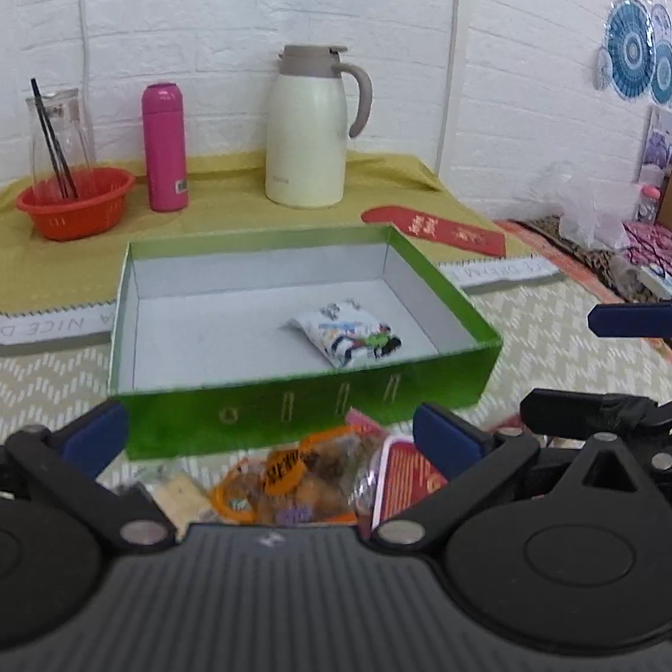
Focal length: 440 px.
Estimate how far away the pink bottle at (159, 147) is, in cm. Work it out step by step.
Physical size ≈ 6.2 cm
Opposite edges: (144, 148), (185, 146)
Apparent size = √((185 − 144)² + (148 − 146)²) = 41 px
Distance from the camera = focal length × physical size ÷ apparent size = 440 × 6.2 ÷ 41 = 66.5 cm
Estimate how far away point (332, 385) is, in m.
0.274
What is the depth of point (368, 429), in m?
0.258
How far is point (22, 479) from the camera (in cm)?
7.6
